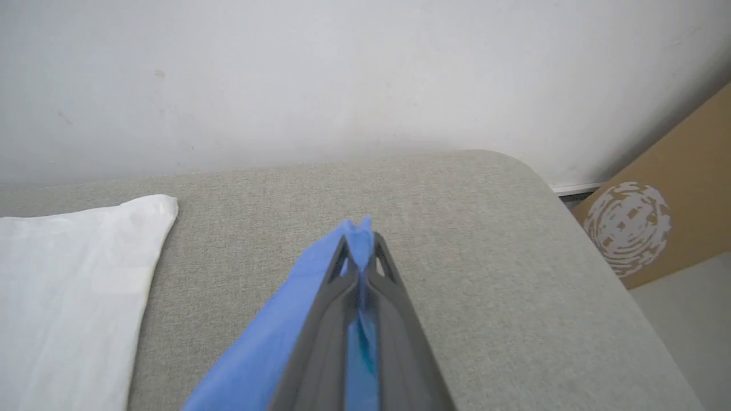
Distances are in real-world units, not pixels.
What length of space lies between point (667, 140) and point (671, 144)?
10mm

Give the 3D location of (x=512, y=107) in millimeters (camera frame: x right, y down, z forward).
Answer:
(262, -169, 482)

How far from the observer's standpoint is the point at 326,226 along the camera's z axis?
0.878 ft

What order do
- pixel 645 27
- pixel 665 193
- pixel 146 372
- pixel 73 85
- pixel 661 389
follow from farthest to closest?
pixel 665 193 → pixel 645 27 → pixel 73 85 → pixel 661 389 → pixel 146 372

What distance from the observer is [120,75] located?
0.29 meters

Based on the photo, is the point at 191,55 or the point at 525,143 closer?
the point at 191,55

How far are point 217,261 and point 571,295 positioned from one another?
31.5 centimetres

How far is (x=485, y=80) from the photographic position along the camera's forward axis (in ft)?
1.38

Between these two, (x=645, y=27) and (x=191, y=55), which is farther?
(x=645, y=27)

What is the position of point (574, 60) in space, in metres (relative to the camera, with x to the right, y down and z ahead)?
(0.334, -0.227, 0.425)

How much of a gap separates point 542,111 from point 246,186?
52.3 centimetres

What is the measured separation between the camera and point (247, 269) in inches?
9.08

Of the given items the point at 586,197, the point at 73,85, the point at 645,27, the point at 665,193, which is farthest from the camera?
the point at 586,197

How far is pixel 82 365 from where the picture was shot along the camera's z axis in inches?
6.85

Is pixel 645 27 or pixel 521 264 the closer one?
pixel 521 264

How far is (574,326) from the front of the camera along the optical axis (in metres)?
0.23

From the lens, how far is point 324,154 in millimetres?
469

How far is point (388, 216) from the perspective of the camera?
286 millimetres

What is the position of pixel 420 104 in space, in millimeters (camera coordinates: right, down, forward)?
(90, -155, 433)

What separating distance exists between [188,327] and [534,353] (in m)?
0.26

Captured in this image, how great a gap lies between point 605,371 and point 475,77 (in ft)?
1.25

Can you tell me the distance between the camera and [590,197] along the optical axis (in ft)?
2.28

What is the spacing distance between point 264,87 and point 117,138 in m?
0.20
